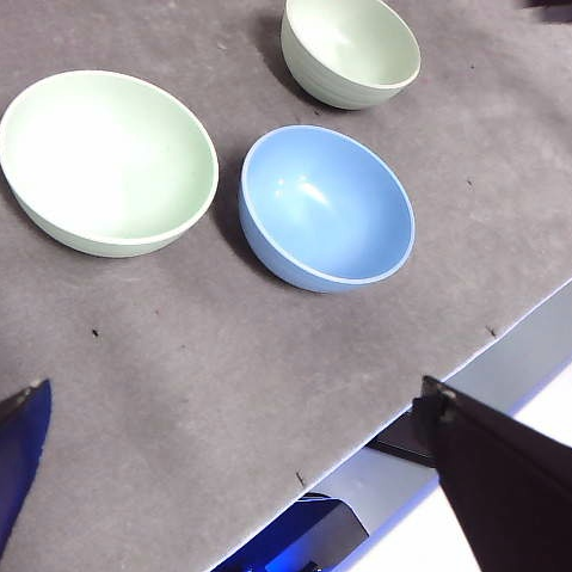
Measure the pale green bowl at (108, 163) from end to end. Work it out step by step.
Physical span ≈ 14.0 cm
Endpoints: (43, 80), (172, 242)
Span in pixels = √((172 - 43)² + (242 - 80)²) = 207 px
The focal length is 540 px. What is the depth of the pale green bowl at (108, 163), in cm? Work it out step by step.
Depth = focal length × physical span / span in pixels = 540 × 14.0 / 207 = 36.5 cm
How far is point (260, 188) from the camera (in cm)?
42.3
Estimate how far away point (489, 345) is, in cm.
45.4
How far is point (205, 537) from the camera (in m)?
0.315
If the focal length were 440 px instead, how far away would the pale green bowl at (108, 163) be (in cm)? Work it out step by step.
Depth = focal length × physical span / span in pixels = 440 × 14.0 / 207 = 29.8 cm
